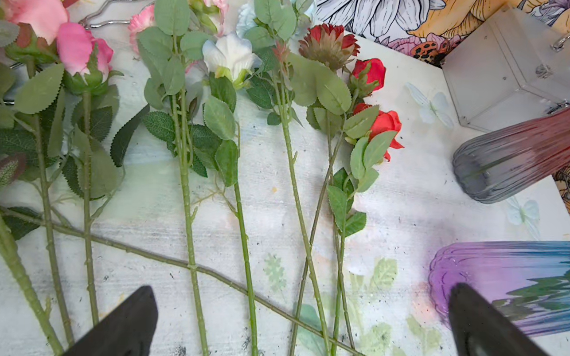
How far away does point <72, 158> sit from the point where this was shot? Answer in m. 0.295
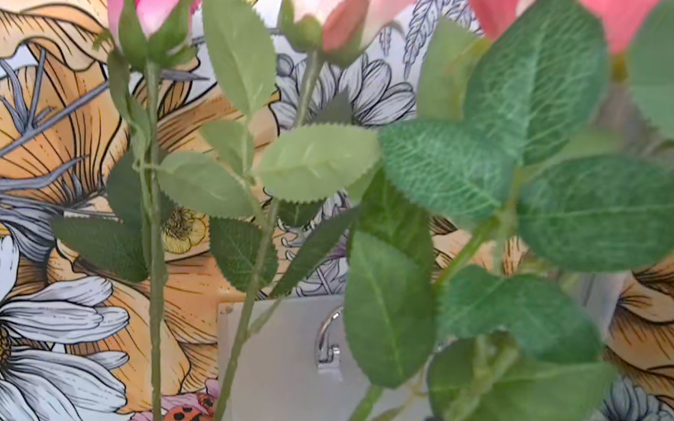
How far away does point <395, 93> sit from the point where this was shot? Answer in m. 0.377
